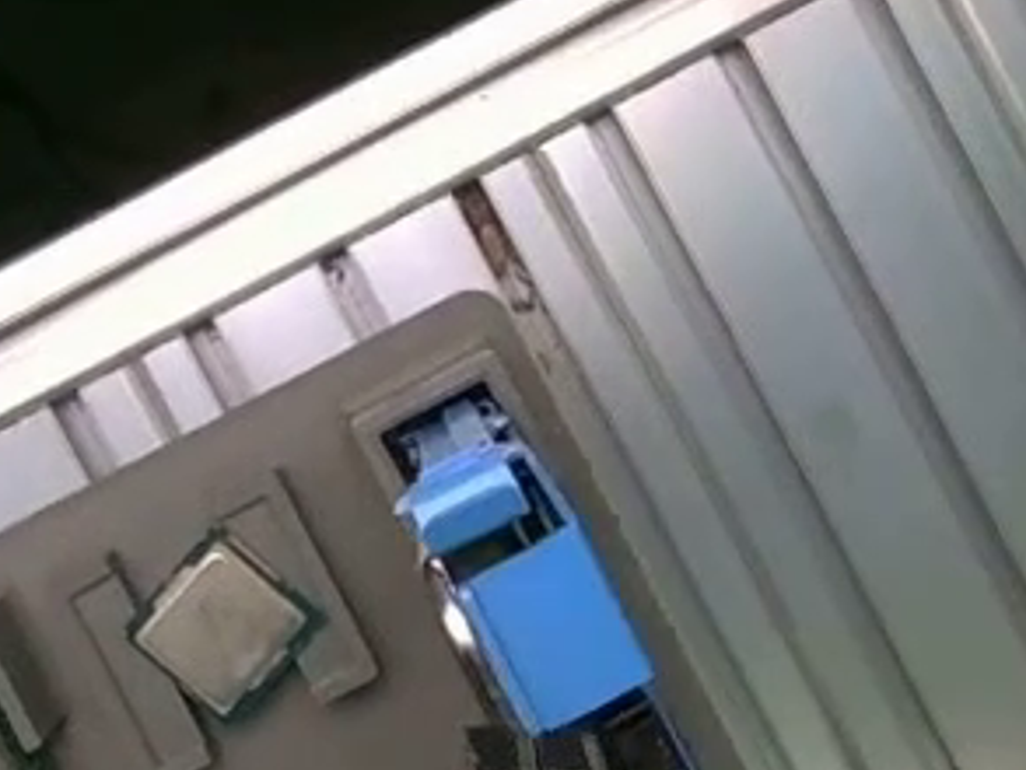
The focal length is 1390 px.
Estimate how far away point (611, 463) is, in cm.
36.9
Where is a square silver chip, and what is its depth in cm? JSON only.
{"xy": [222, 628], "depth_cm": 34.3}
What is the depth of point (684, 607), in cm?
36.8
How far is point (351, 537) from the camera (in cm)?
35.4
